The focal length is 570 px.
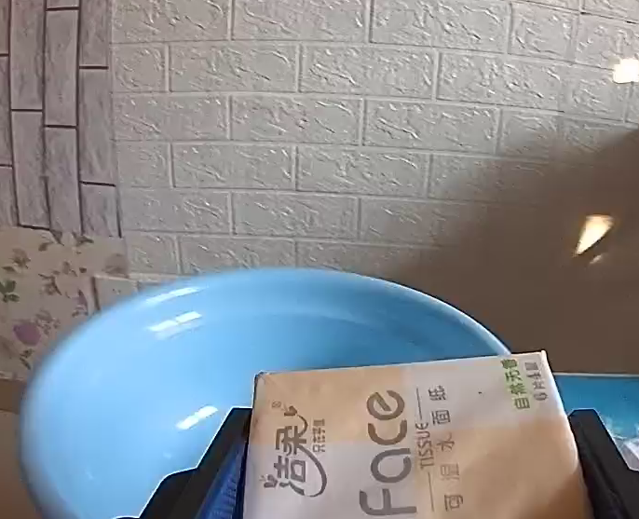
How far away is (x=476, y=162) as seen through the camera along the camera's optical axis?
2.687 ft

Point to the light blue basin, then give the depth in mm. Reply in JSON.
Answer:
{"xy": [134, 385], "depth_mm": 335}

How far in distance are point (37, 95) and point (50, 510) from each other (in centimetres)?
82.9

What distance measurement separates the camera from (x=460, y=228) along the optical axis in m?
0.87

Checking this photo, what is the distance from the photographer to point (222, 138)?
0.85 m

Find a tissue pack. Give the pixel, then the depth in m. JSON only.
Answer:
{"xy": [415, 470], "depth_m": 0.095}

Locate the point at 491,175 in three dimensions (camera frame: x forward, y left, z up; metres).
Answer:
(0.826, -0.255, 0.127)

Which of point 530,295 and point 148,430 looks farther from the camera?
point 530,295

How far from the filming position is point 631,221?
0.83 metres

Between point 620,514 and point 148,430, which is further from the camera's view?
point 148,430

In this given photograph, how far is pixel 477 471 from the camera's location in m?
0.09

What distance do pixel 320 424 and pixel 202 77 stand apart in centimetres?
78.3

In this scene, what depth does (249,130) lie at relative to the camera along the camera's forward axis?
83.7 centimetres

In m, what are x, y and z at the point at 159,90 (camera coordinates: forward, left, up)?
(0.822, 0.248, 0.253)

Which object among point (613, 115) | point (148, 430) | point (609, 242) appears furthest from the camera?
point (609, 242)

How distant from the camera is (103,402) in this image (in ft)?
1.00

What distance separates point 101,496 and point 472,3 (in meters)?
0.73

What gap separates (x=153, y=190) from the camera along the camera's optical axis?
89.3 centimetres

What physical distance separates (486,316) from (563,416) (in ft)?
2.83
